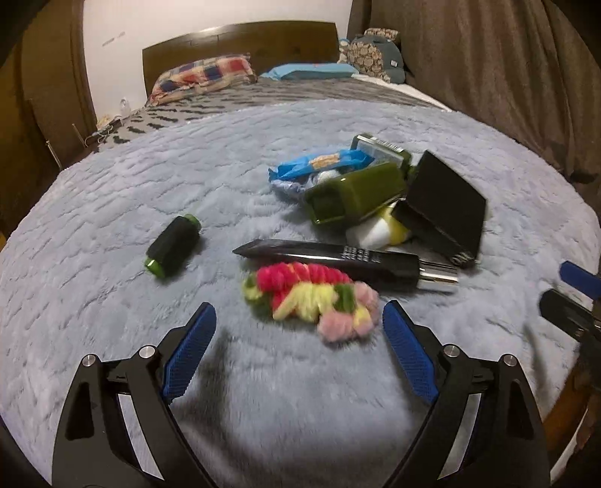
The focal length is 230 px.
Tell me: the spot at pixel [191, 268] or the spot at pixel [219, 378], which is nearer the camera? The closer one is the spot at pixel [219, 378].
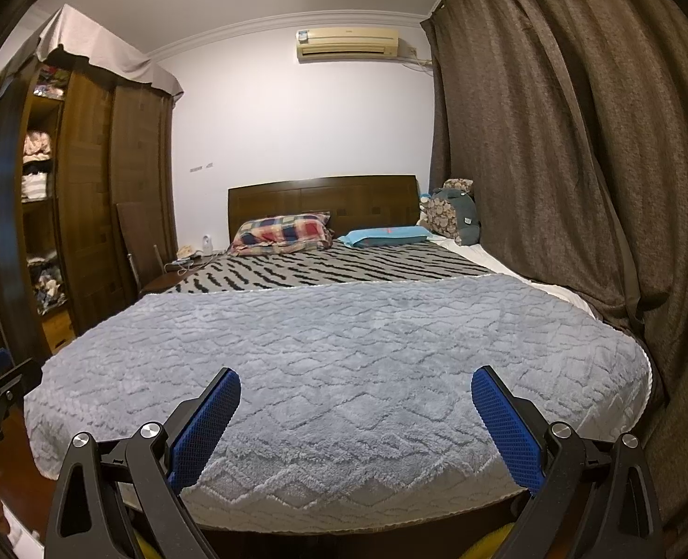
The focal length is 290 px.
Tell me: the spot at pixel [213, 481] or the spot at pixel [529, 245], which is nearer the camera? The closer one is the spot at pixel [213, 481].
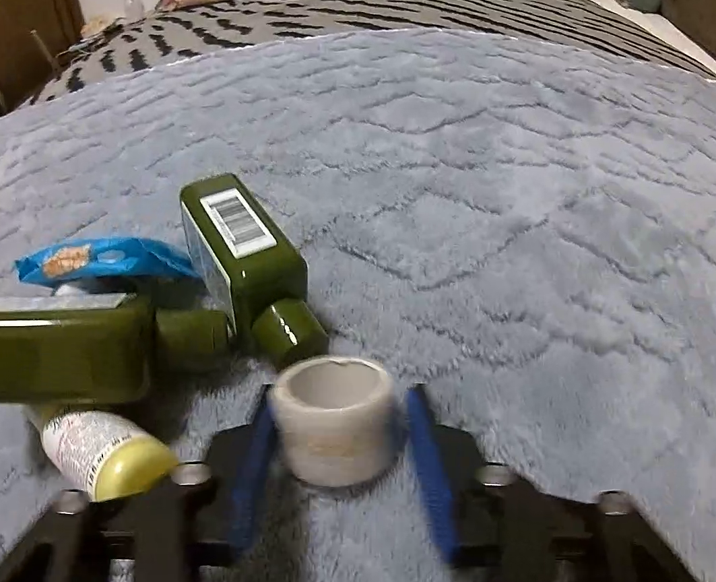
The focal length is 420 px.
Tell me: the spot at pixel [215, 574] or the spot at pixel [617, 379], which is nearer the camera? The closer one is the spot at pixel [215, 574].
